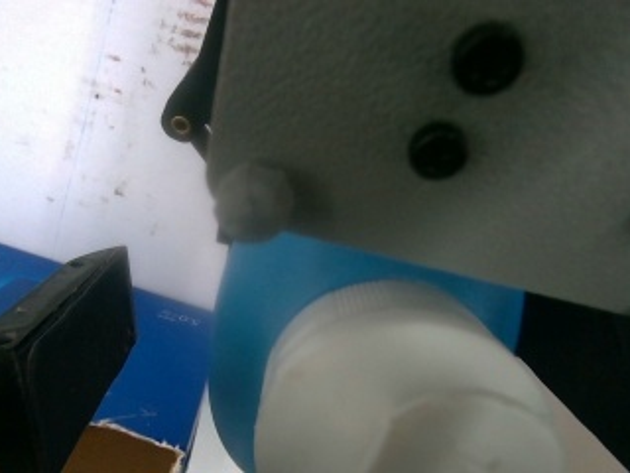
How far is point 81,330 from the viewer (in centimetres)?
8.8

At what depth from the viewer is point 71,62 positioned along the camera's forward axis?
312 millimetres

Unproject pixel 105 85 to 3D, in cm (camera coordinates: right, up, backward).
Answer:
(-16.3, 11.7, -31.9)

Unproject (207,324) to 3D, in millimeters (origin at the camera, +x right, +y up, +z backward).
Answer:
(-89, -72, -346)

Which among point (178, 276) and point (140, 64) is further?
point (178, 276)

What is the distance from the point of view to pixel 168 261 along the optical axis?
1.177 ft

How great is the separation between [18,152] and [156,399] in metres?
0.235

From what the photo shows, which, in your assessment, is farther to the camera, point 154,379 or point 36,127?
point 36,127

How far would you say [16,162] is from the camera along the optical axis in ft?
1.074

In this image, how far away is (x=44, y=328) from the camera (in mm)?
75

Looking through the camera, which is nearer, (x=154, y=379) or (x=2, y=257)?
(x=154, y=379)

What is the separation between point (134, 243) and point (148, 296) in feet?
0.154

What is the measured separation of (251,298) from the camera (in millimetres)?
93

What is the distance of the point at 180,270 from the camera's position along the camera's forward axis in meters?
0.362

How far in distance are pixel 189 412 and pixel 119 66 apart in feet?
0.845

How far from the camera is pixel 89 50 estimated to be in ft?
1.022

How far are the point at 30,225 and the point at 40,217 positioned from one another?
0.012 m
